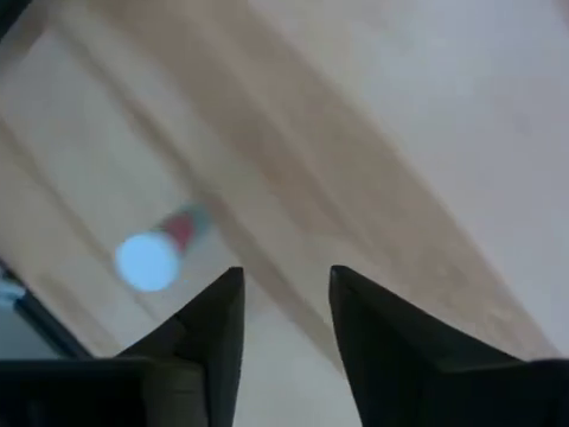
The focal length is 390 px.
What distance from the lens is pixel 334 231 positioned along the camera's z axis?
216 mm

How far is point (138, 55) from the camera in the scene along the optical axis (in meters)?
0.200

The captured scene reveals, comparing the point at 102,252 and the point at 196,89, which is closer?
the point at 196,89

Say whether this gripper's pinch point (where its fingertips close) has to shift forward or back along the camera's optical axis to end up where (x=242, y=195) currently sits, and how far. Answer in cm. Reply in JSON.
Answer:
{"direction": "forward", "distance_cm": 10.4}

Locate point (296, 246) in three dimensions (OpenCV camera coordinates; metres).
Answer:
(0.007, 0.019, 0.219)

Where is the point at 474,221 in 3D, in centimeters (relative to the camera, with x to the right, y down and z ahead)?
(9.9, 0.4, 20.9)

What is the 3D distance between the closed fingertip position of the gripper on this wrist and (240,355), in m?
0.025

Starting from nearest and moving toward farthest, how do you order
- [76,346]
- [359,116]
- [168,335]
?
[168,335], [359,116], [76,346]

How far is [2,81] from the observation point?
0.209 metres

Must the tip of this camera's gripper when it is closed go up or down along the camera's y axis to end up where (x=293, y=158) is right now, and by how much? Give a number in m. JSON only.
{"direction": "up", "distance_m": 0.050}

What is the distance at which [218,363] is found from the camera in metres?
0.067

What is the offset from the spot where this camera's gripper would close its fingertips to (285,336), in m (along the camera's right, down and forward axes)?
(-0.001, 0.055, 0.125)

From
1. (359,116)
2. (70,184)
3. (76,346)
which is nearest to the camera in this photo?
(359,116)

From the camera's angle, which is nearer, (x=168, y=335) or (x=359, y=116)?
(x=168, y=335)

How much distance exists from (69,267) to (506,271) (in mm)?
258

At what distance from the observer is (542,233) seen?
0.681 ft

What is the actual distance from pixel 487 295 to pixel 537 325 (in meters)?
0.032

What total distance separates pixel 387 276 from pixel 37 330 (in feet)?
0.769

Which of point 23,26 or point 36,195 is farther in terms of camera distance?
point 36,195

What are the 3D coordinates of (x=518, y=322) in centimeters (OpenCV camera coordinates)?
(12.8, 6.0, 22.1)

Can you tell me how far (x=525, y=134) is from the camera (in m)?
0.196

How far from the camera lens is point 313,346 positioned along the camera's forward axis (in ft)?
0.771

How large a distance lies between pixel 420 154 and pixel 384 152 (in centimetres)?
1.8

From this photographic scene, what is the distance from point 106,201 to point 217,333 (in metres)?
0.184

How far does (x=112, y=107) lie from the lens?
20.8cm

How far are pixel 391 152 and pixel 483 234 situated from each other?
0.214 ft

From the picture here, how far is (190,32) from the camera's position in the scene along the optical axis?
195mm
